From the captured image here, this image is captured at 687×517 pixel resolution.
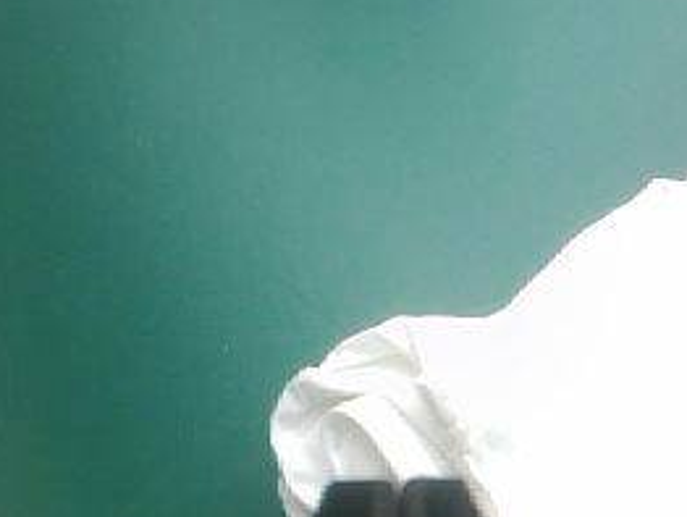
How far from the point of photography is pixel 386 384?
502mm

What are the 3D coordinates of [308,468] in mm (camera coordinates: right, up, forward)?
(-13, -79, 491)

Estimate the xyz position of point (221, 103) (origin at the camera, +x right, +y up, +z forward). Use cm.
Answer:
(-5.6, 7.1, 59.6)

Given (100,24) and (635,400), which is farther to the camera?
(100,24)

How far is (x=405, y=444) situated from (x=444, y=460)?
1.6 centimetres

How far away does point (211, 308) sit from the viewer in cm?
54.6

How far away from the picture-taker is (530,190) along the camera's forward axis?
54.5 cm

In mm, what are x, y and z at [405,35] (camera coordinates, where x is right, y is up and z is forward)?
(28, 103, 595)

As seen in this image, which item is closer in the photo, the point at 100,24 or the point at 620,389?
the point at 620,389

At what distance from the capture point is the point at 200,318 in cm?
54.5

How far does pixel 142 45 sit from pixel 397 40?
0.403 ft

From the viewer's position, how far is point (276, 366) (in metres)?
0.53

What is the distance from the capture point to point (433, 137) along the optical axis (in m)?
0.57

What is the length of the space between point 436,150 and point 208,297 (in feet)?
0.38

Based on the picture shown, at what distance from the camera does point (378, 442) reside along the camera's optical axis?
479 mm

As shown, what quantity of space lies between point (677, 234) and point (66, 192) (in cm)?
26.9

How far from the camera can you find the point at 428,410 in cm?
48.8

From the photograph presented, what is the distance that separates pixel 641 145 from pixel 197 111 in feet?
0.66

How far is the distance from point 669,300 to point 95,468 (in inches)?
9.26

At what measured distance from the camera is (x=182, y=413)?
1.725ft
